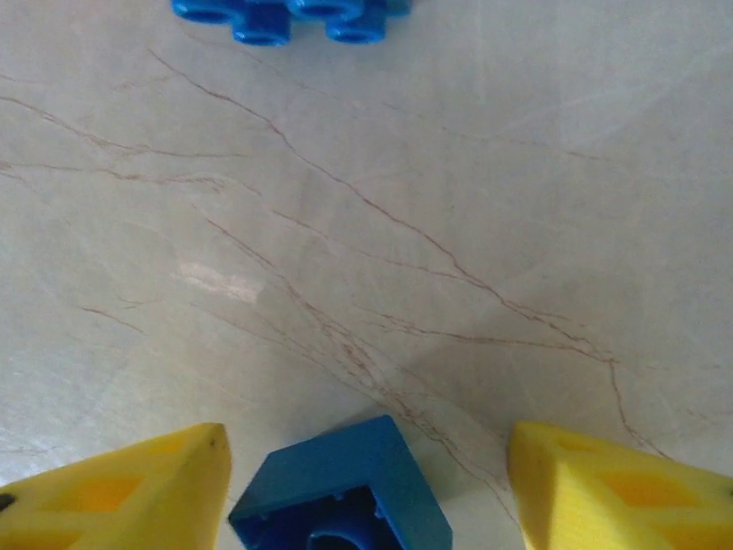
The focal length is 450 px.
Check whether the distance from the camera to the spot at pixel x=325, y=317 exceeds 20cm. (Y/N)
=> N
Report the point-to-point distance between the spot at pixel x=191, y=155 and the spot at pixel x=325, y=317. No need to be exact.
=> 4cm
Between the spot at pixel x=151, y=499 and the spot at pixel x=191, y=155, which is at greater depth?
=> the spot at pixel x=191, y=155
